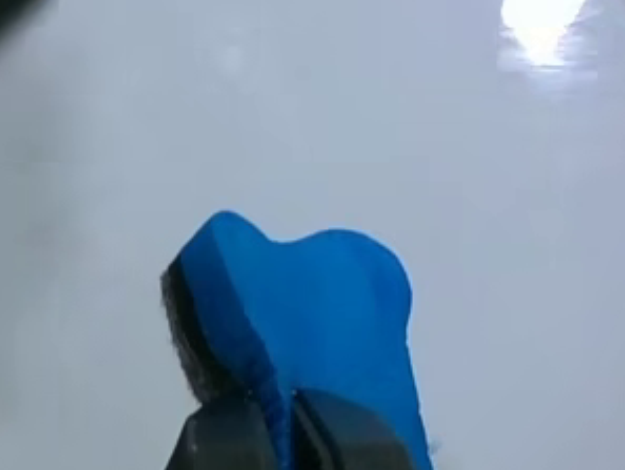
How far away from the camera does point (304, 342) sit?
0.356 ft

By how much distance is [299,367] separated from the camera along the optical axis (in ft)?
0.341

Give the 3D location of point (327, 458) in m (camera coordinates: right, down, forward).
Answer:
(0.001, 0.021, 0.077)

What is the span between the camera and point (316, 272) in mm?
121

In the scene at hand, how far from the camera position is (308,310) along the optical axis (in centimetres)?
11.3

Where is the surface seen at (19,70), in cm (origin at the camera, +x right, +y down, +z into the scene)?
(-7.9, -4.5, 22.2)

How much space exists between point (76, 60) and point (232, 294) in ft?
0.442

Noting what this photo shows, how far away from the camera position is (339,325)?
4.56 inches

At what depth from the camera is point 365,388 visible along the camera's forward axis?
11.2 cm

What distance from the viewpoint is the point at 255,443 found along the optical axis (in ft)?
0.256

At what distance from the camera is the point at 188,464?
0.242 ft

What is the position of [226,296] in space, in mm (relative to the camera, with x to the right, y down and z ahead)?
(-11, 8, 107)

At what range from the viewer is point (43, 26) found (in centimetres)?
22.4
